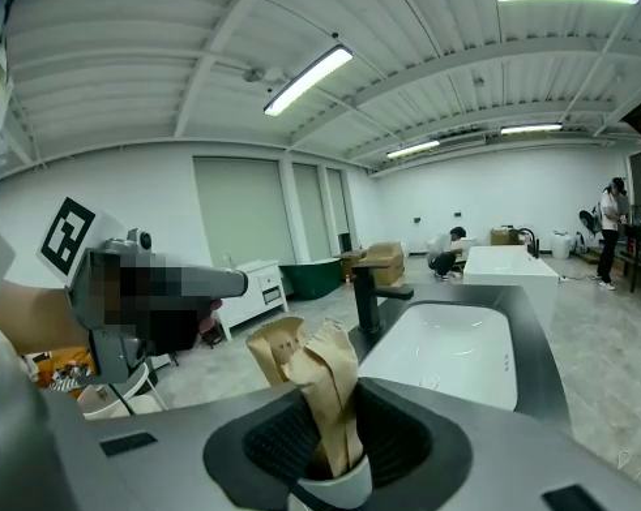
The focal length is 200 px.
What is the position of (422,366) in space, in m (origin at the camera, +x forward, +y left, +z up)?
(0.443, -0.277, -0.302)

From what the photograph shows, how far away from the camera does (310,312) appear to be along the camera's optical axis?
121.29 inches

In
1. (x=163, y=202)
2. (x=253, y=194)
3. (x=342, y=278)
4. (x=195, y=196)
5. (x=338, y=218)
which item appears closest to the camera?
(x=163, y=202)

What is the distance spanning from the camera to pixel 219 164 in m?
3.092

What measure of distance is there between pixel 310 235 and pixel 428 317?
3.978 m

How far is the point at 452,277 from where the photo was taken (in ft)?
10.204

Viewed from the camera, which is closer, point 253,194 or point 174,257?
point 174,257

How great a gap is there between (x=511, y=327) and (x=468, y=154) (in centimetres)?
564.7

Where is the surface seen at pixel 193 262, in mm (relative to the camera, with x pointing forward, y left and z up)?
(2680, 1862, -66)

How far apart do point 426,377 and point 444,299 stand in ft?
1.022

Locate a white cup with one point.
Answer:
(338, 482)

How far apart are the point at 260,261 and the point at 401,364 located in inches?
123.32

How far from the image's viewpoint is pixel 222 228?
10.258ft

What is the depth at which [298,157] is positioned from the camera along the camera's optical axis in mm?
4098

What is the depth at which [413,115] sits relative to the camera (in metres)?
3.187

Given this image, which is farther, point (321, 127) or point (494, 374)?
point (321, 127)

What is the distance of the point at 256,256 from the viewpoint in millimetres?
3554

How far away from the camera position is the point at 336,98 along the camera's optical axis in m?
2.456
